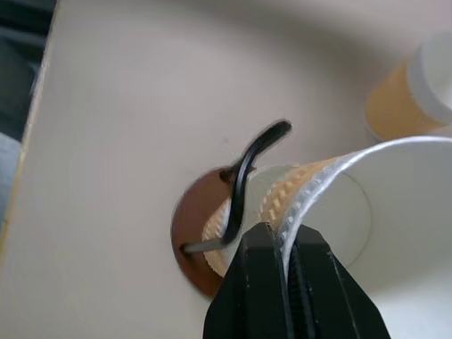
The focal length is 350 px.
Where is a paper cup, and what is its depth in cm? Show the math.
Pixel: (441, 92)
Edge pixels: (414, 54), (438, 127)
Span in pixels = sqrt((438 - 414)^2 + (127 - 54)^2) = 77 px
Real span ≈ 6.4 cm
Distance = focal length * real span / span in pixels = 350 * 6.4 / 77 = 29.1 cm
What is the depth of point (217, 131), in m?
0.300
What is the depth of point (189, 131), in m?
0.292
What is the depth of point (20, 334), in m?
0.227
